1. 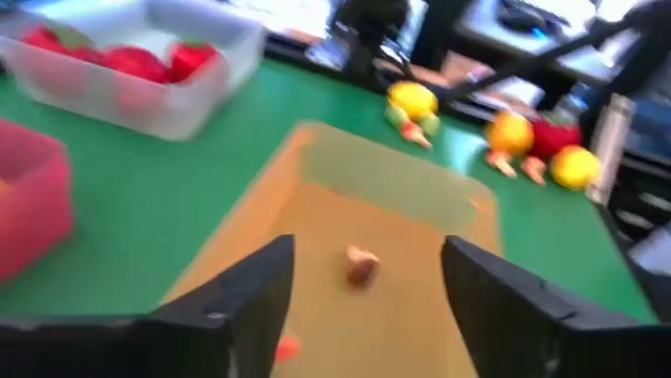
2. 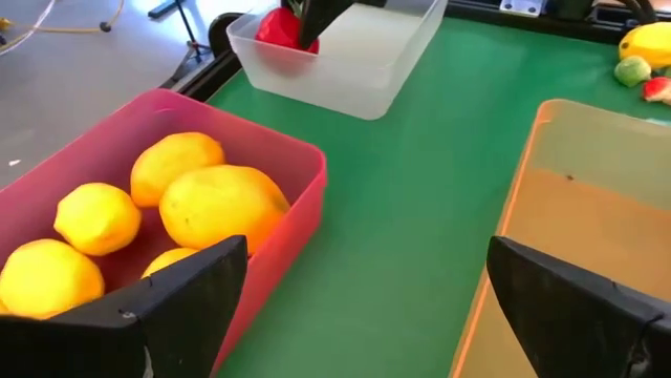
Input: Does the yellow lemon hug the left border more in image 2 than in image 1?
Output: yes
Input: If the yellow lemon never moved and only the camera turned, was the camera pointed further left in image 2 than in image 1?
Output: no
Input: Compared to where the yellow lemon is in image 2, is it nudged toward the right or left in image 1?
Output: right
